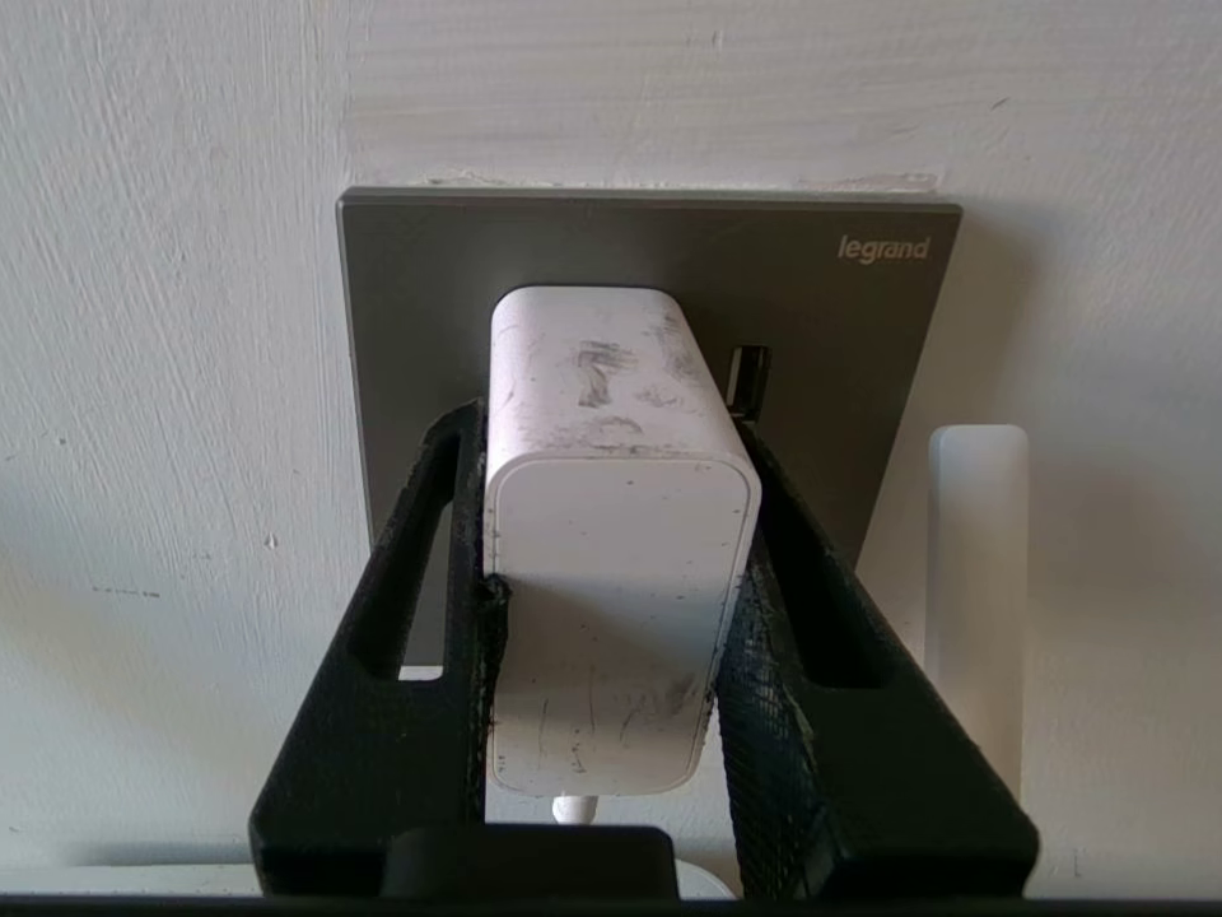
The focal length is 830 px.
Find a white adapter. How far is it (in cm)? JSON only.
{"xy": [623, 485], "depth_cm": 9.2}
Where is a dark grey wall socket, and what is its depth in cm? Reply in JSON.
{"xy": [803, 275], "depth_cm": 12.3}
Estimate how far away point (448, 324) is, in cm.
12.7
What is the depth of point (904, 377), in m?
0.133
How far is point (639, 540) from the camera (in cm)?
9.6
